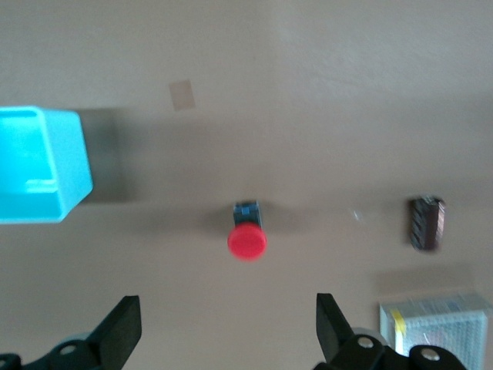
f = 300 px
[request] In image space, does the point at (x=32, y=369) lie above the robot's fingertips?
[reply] no
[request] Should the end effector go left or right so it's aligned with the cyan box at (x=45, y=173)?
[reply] left
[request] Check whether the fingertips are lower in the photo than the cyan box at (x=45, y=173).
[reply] yes
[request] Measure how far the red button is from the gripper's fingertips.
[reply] 12.8 centimeters
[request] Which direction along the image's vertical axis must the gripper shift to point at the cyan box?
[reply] up
